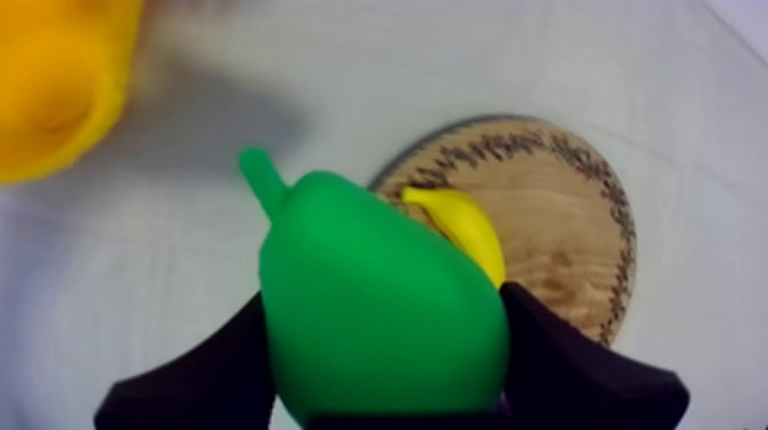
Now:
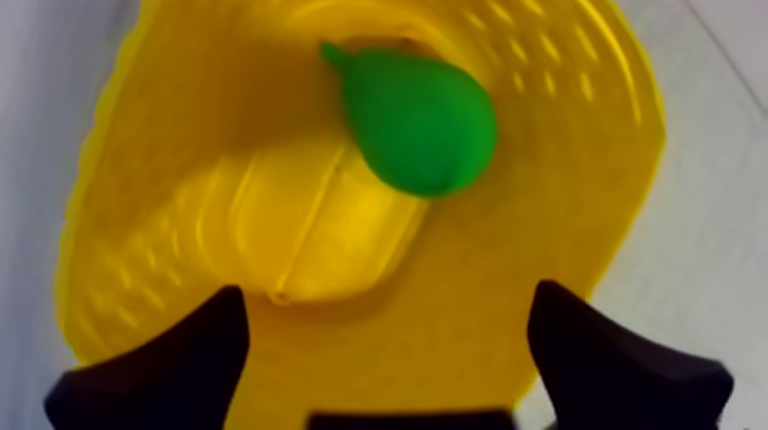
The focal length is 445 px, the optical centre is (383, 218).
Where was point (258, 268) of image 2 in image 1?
[28, 118]
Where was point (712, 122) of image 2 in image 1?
out of view
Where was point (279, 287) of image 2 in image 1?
[42, 127]
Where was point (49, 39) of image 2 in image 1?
out of view
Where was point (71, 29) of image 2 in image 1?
out of view
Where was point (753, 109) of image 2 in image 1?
out of view
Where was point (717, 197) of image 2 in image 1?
out of view
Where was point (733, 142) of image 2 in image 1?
out of view
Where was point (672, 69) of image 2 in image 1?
out of view
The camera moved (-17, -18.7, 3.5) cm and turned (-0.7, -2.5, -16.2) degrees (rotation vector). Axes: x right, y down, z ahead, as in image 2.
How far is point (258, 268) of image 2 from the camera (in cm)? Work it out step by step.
Match in image 1: (28, 118)
Lens distortion: too large to triangulate
Estimated depth: about 23.9 cm
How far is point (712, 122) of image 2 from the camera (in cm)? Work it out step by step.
Match in image 1: out of view, so can't triangulate
Estimated depth: about 26.6 cm
